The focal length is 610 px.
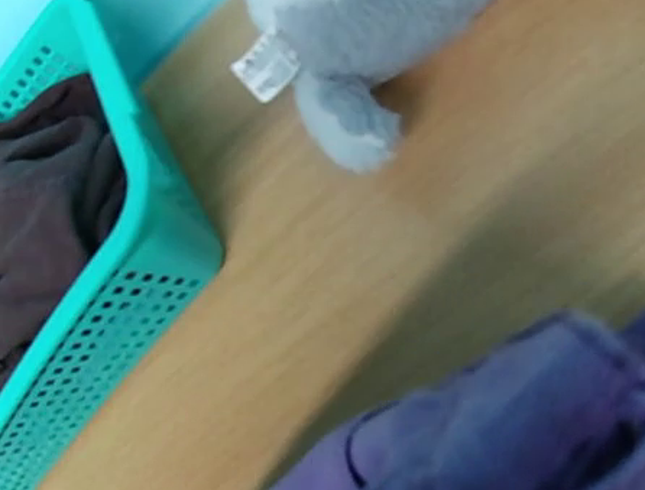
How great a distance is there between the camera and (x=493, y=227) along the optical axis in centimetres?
27.1

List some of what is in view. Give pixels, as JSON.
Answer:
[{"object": "trousers", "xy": [538, 454]}]

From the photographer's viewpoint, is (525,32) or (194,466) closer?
(525,32)

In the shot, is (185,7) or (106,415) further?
(185,7)

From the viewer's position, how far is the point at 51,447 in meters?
0.363

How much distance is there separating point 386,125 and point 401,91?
0.189 ft

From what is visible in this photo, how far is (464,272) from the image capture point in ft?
0.894

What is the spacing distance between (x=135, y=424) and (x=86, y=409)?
36mm

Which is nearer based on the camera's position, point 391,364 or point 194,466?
point 391,364

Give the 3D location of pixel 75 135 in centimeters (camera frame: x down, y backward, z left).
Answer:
(-7.2, -36.0, 16.0)

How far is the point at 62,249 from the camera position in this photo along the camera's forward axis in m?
0.277

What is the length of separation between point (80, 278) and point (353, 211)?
141 millimetres

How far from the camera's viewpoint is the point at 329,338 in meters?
0.300

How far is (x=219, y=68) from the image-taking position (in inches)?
16.16

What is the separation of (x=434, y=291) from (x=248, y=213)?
0.127 metres

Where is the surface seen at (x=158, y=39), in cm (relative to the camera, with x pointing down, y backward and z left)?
(-17.3, -47.7, 14.2)

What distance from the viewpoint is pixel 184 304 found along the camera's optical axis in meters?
0.346

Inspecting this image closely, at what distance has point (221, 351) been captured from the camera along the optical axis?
33.5cm
